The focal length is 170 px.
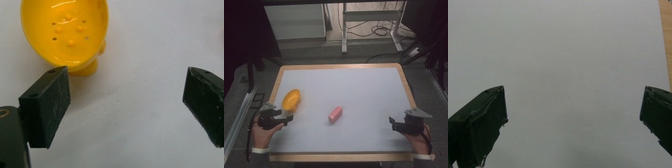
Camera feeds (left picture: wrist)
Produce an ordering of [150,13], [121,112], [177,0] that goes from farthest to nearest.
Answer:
[177,0], [150,13], [121,112]

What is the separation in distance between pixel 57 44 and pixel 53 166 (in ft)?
0.365

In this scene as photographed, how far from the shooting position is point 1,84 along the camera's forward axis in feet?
0.544

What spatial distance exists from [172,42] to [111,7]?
0.324 feet

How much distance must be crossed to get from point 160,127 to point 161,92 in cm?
3.9

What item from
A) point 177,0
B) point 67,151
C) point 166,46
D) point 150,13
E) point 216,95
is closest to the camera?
point 216,95

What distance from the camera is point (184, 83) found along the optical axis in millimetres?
195

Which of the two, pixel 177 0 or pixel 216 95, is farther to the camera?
pixel 177 0

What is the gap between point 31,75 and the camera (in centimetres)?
17.4

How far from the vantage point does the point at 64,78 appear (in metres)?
0.100

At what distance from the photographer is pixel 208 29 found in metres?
0.245

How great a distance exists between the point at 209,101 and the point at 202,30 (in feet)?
0.659

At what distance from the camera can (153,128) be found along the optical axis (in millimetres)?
166

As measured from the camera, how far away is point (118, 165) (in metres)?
0.148

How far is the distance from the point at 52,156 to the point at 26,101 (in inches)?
3.58

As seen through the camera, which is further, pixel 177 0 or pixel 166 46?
pixel 177 0

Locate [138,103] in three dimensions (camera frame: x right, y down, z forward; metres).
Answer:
(0.029, 0.020, 0.176)

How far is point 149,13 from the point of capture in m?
0.241

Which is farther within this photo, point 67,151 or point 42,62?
point 42,62

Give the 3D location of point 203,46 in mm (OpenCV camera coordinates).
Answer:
(126, -51, 227)

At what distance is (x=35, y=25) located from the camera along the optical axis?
156 mm

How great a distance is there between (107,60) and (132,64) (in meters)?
0.030

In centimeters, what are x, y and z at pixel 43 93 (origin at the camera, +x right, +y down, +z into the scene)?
(-3.1, 0.4, 7.6)
